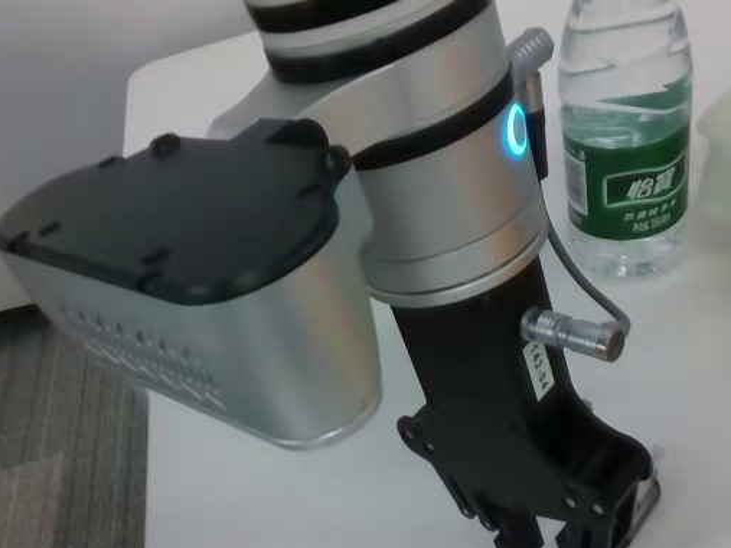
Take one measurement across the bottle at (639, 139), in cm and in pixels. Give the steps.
True size ≈ 5.6 cm
Opposite edges: (564, 139), (688, 139)
Apparent size = 688 − 564 = 124 px
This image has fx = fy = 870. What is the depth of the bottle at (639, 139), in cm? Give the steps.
Distance = focal length × true size ÷ apparent size = 870 × 5.6 ÷ 124 = 39.3 cm
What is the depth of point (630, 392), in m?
0.402
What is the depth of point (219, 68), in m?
0.756
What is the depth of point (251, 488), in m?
0.410
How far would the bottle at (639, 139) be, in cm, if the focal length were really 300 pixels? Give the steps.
Distance = focal length × true size ÷ apparent size = 300 × 5.6 ÷ 124 = 13.5 cm
